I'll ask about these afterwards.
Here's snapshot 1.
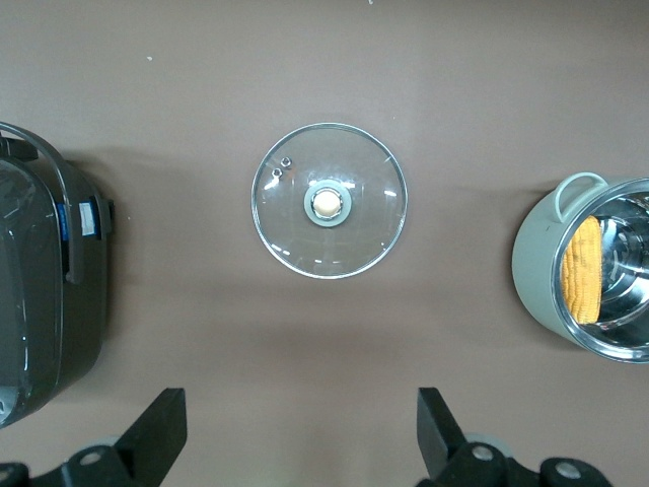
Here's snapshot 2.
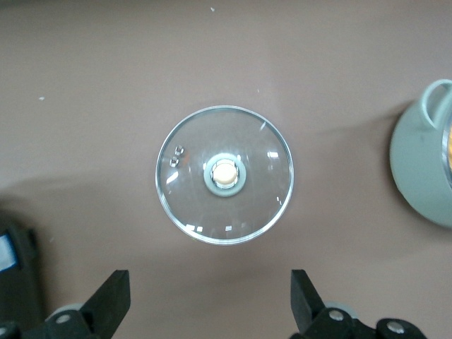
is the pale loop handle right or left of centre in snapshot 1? Right.
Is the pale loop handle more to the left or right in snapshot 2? Right.
